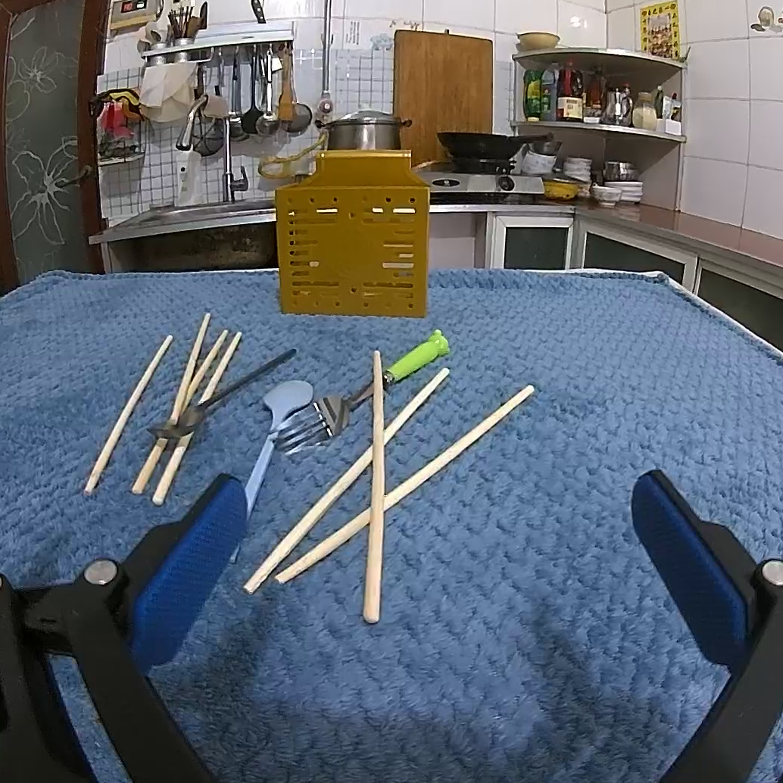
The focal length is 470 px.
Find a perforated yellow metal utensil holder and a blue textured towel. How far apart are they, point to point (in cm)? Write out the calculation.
Perforated yellow metal utensil holder: pixel (354, 246), depth ≈ 44.2 cm
Blue textured towel: pixel (512, 636), depth ≈ 15.2 cm
Offset in the image plane ≈ 23.0 cm
Depth offset = 44.2 - 15.2 = 29.0 cm
Straight-line distance = √(offset in the image plane² + depth offset²) = √(23.0² + 29.0²) = 37.0 cm
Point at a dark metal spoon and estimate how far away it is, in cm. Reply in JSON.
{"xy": [224, 394], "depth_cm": 29.9}
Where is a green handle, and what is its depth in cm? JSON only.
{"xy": [418, 355], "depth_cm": 35.9}
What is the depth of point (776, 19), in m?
0.995
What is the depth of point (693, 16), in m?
1.340
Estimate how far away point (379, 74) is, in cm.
165.1
